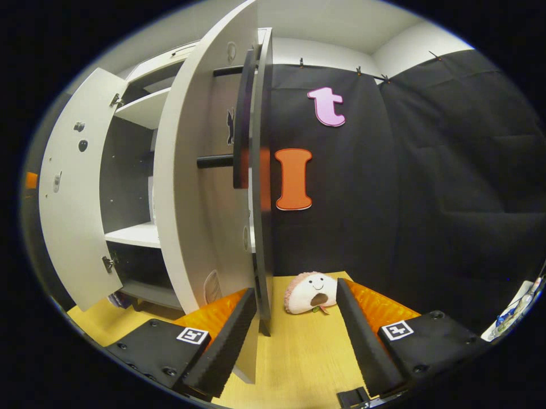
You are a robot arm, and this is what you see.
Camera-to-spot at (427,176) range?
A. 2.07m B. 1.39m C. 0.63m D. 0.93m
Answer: C.
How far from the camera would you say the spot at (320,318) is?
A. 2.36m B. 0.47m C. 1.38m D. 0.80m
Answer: B.
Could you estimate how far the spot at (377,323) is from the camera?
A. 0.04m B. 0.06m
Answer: B.
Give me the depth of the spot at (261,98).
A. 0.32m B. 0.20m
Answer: A.
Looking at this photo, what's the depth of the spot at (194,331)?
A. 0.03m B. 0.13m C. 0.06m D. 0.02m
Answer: C.
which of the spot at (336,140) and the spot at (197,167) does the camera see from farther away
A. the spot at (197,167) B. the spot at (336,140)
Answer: B.
